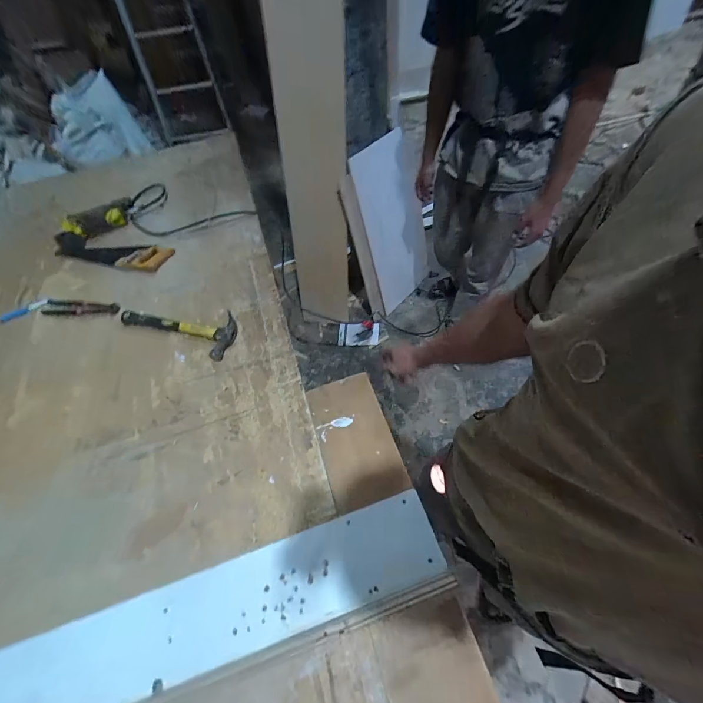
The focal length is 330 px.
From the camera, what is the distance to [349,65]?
0.981 meters

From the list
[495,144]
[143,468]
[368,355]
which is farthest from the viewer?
[368,355]

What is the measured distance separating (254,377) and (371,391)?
0.265 meters

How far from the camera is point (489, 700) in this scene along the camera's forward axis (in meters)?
0.431

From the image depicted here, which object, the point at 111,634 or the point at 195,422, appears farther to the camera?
the point at 195,422

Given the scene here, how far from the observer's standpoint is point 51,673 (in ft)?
1.572

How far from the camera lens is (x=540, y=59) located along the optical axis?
73.4 centimetres

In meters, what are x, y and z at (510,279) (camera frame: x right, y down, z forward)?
(0.815, -0.367, 1.709)

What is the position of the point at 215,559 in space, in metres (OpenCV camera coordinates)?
(-0.223, 0.341, 0.545)

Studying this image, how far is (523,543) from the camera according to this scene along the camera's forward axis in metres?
0.306

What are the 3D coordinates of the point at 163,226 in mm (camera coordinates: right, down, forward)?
(-657, -438, 1165)

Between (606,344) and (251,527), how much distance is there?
23.01 inches

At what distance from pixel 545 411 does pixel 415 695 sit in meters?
0.470

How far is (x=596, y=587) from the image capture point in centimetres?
23.7

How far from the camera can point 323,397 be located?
0.700m

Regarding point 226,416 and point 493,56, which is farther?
point 493,56

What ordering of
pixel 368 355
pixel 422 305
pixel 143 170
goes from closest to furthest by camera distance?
pixel 143 170 < pixel 368 355 < pixel 422 305

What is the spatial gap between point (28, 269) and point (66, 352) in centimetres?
54.9

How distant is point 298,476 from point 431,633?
0.306 metres

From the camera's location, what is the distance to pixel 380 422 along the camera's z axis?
2.191ft

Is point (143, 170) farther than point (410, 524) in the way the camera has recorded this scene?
Yes

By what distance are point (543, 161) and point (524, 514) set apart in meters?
0.998

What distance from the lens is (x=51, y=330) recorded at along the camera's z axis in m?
0.806
